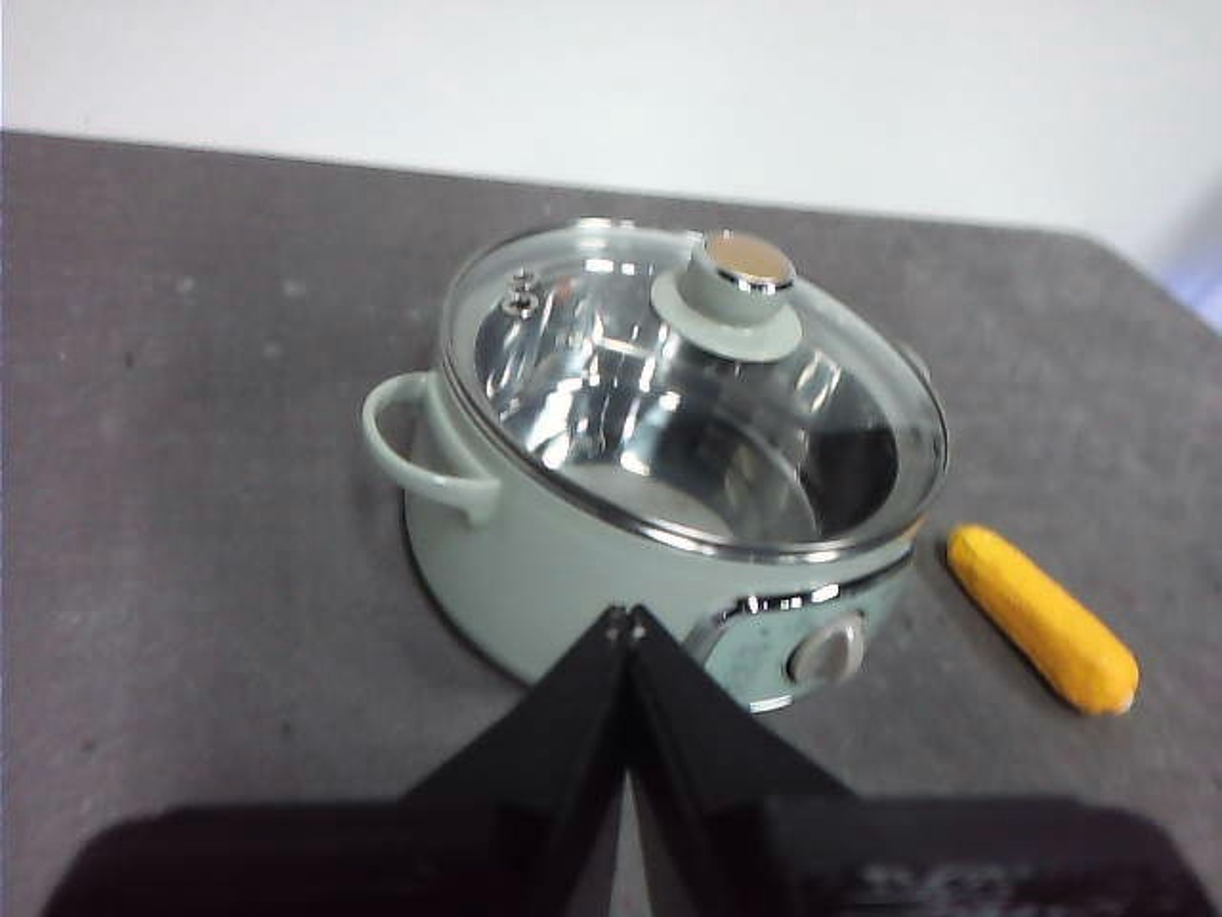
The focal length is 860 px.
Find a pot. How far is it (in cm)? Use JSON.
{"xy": [663, 428], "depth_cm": 51.5}
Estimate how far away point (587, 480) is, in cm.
50.3
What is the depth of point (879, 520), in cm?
36.2
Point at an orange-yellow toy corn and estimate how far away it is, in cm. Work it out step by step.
Pixel: (1083, 660)
Opposite edges: (1016, 644), (1067, 592)
Span in the image = √((1067 - 1016)² + (644 - 592)²) = 73 px
Real span ≈ 4.2 cm
Distance = focal length · real span / span in the image = 860 · 4.2 / 73 = 49.5 cm
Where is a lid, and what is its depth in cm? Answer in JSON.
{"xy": [592, 390], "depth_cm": 49.3}
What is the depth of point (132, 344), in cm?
51.1
